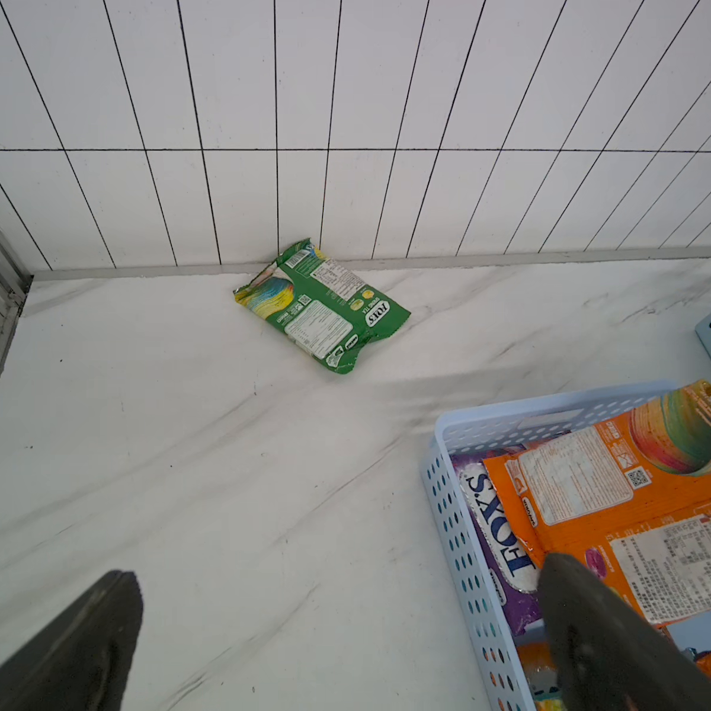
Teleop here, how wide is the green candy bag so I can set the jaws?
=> around 157 millimetres
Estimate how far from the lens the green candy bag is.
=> around 476 millimetres
